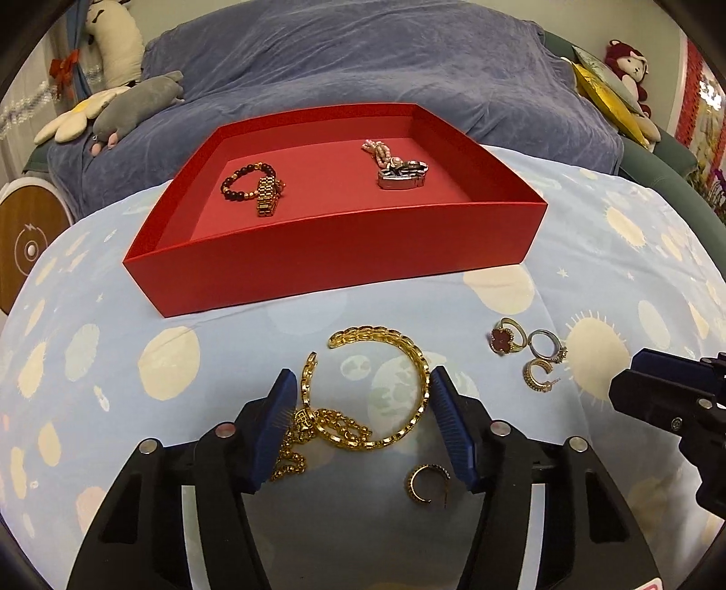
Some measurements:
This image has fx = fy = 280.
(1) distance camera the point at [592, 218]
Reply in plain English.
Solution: The point at [592, 218] has a depth from the camera of 8 inches.
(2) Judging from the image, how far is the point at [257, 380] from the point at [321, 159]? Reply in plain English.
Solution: The point at [257, 380] and the point at [321, 159] are 9 inches apart.
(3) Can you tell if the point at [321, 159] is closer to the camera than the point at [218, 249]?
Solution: No
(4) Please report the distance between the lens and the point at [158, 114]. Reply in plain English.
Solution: In this image, the depth of the point at [158, 114] is roughly 25 inches.
